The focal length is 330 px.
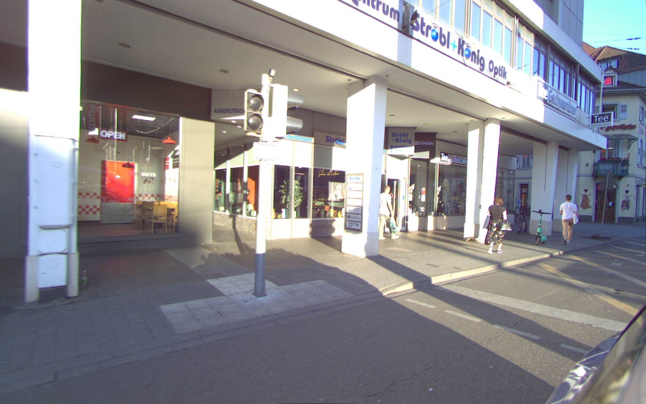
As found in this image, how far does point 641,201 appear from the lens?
26947 mm

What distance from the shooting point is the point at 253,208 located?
1260 cm

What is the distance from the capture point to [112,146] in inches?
463

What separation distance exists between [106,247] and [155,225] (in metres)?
2.00

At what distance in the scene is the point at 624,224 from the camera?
23.2 m

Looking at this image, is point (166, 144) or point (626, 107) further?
point (626, 107)

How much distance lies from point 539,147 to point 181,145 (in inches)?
609

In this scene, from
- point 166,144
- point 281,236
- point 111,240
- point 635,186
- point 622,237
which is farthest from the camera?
point 635,186

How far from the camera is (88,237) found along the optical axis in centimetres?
742

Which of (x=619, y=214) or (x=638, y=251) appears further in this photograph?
(x=619, y=214)

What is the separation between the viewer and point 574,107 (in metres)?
13.4

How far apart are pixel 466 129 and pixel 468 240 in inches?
184

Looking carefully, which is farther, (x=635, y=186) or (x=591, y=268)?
(x=635, y=186)

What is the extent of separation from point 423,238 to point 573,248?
16.4 feet

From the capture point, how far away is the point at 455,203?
22096 mm

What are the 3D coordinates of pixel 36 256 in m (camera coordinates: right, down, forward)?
(-3.58, 0.71, 4.24)

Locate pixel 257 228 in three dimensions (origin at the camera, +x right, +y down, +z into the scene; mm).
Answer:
(-1979, 933, 10803)

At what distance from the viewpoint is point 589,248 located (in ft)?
39.5

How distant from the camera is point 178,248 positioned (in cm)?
802

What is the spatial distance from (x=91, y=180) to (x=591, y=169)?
112 feet

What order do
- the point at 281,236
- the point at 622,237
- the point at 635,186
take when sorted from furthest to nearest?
the point at 635,186 > the point at 622,237 > the point at 281,236

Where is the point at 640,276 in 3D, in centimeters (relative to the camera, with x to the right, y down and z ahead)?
(688, 161, 713)

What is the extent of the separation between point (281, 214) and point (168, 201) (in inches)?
149
